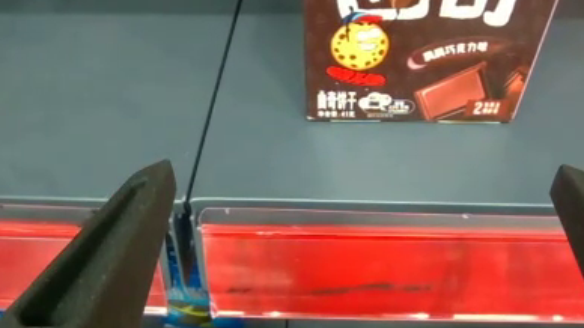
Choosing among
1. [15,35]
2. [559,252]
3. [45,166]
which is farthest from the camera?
[15,35]

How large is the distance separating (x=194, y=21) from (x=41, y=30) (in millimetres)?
81

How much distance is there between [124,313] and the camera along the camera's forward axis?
0.300ft

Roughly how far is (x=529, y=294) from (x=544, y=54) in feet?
0.391

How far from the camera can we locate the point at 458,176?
187 millimetres

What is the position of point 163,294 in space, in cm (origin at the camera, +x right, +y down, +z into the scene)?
(-5.2, 5.4, 20.3)

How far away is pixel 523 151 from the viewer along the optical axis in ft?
0.633

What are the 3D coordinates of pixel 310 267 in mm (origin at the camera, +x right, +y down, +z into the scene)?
(8, 40, 187)

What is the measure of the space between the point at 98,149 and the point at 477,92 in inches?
6.20

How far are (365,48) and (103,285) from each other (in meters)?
0.135

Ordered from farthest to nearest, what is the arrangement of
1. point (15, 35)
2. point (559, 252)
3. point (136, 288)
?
point (15, 35)
point (559, 252)
point (136, 288)

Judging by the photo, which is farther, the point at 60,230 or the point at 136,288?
the point at 60,230

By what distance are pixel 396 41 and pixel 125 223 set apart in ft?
0.410

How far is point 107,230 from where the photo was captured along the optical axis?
97 millimetres

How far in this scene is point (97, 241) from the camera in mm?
93

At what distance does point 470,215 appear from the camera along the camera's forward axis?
0.573ft

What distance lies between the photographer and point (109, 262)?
89mm

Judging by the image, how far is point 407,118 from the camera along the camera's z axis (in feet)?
0.675

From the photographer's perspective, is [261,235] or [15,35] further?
[15,35]

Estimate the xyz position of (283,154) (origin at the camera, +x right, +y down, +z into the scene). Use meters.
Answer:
(-0.003, -0.004, 0.201)

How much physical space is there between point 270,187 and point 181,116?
0.059m

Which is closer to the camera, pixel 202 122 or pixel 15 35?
pixel 202 122

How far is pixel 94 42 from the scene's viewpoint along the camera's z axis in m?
0.264
